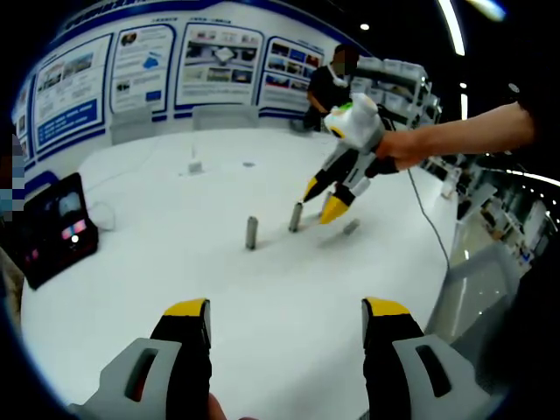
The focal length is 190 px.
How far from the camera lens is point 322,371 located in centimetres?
14.6

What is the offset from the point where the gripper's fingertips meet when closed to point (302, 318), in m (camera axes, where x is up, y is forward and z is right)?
(-0.068, 0.087, 0.020)

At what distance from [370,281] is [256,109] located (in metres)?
1.15

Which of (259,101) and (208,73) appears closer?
(208,73)

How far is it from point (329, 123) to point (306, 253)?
8.05 inches

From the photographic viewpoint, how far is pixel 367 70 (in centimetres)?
183.9

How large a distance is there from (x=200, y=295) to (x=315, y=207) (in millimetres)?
299

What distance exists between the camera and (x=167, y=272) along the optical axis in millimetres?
214

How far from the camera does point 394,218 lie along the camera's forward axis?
44.4 centimetres

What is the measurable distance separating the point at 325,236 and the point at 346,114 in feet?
0.71

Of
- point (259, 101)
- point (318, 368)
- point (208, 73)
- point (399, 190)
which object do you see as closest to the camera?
point (318, 368)

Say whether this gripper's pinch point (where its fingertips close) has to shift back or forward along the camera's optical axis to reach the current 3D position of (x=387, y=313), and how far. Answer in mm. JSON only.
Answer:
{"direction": "back", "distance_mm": 33}

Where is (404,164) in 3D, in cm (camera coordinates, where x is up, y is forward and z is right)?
(8.3, 25.3, 20.2)

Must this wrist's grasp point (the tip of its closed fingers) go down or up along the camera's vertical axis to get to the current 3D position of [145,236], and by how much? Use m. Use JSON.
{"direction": "up", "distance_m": 0.021}

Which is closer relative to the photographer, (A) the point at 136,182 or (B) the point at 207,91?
(A) the point at 136,182

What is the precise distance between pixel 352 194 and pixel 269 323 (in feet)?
0.69

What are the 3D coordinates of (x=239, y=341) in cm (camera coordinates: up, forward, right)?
(-13.9, 16.5, -4.8)

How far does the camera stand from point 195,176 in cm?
44.5

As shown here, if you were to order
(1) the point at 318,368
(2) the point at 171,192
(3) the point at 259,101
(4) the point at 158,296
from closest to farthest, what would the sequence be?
(1) the point at 318,368 → (4) the point at 158,296 → (2) the point at 171,192 → (3) the point at 259,101

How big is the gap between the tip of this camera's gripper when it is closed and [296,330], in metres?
0.11

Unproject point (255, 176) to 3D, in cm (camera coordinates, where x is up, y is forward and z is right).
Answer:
(10.4, 49.5, -7.4)

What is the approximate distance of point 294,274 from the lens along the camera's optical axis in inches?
10.12

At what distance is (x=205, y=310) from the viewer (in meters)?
0.09

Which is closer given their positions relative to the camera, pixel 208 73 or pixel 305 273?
pixel 305 273

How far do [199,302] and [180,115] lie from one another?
2158 mm

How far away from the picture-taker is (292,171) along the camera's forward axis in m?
0.57

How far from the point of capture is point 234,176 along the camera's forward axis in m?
0.48
